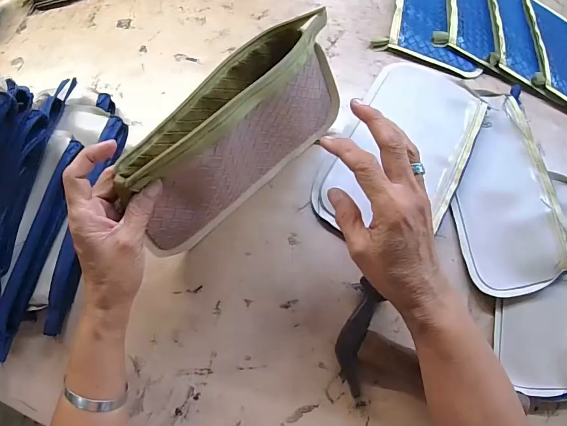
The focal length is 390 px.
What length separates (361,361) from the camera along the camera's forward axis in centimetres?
30.1

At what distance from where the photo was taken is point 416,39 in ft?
1.40

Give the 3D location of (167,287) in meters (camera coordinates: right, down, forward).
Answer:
(-0.104, 0.067, 0.339)

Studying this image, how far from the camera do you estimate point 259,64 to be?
0.31 metres

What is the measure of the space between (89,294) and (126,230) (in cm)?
5.6

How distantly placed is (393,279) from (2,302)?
32.8 centimetres

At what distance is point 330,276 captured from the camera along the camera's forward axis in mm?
343

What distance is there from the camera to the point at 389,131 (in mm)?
251

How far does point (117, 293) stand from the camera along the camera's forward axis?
0.25 meters

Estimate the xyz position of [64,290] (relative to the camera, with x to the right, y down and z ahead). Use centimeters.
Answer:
(-19.5, 6.9, 30.9)

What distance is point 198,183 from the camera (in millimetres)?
290

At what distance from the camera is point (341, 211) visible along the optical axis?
27.1 centimetres

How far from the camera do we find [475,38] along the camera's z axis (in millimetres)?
424

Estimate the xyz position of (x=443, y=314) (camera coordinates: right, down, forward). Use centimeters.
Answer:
(11.4, 6.6, 24.9)

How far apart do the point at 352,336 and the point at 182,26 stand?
16.63 inches
